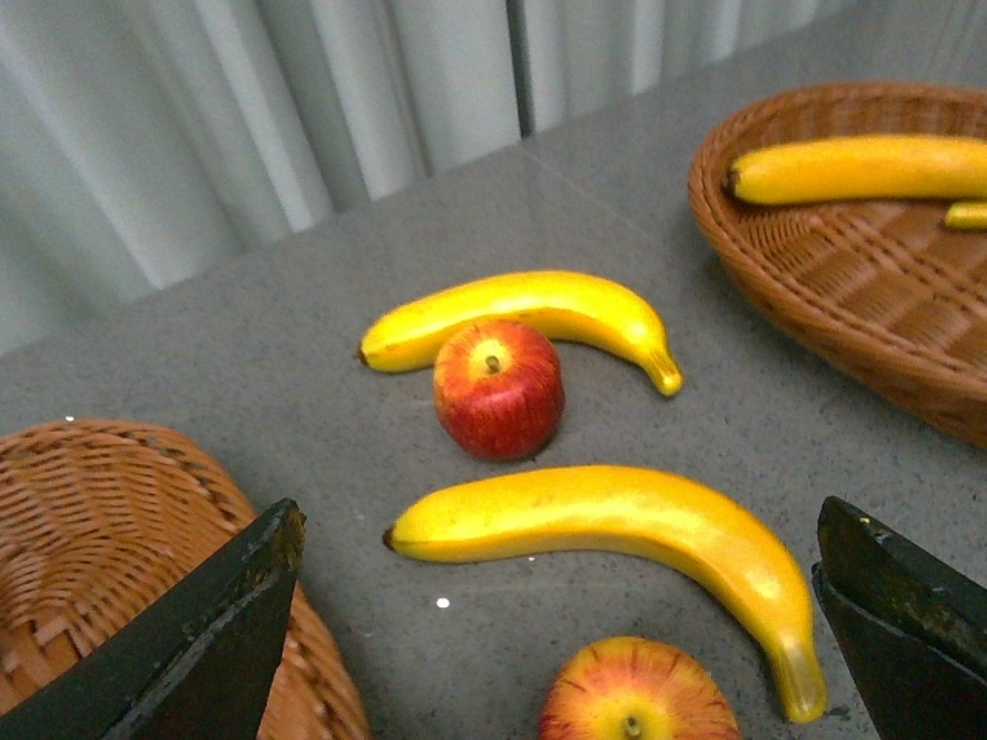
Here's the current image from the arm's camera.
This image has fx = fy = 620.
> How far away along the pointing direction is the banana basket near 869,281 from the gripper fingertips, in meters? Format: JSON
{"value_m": 0.28}
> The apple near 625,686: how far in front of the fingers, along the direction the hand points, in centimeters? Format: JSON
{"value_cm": 4}
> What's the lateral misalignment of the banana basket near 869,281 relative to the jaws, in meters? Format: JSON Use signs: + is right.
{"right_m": 0.23}
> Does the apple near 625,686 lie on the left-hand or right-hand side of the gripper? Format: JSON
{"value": "right"}
